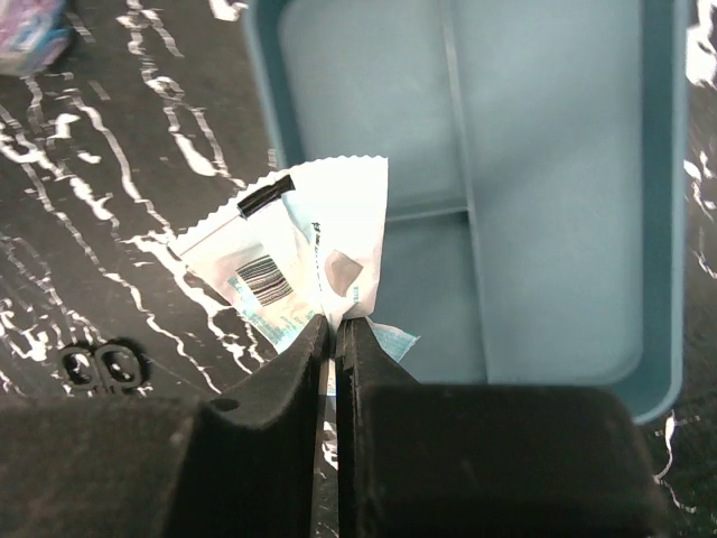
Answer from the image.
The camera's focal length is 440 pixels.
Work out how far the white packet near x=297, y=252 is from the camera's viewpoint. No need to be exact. 0.14m
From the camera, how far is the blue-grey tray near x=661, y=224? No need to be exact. 0.18m
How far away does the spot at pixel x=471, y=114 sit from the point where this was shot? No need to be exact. 0.19m
